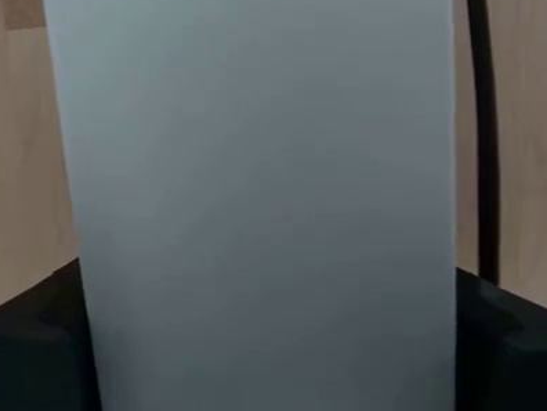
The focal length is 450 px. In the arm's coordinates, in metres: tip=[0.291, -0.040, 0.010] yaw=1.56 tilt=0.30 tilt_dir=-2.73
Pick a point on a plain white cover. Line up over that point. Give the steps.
Plain white cover: pixel (246, 148)
Where the gripper would land: (250, 240)
Error right in the picture ≈ 0.000 m
Error up in the picture ≈ 0.025 m
Picture right, in the arm's axes = (cos(yaw), sin(yaw)) = (cos(1.56), sin(1.56)) = (0.011, 1.000)
Picture up, in the arm's axes = (-sin(yaw), cos(yaw)) = (-1.000, 0.011)
Move = error right × picture right + error up × picture up = 0.000 × (0.011, 1.000) + 0.025 × (-1.000, 0.011) = (-0.025, 0.000) m
Target = tip + move = (0.291, -0.040) + (-0.025, 0.000) = (0.266, -0.040) m
Distance to move = √((-0.025)² + 0.000²) = 0.025 m
Lined up before moving (within 0.02 m)? 0.025 ≥ 0.02, so no
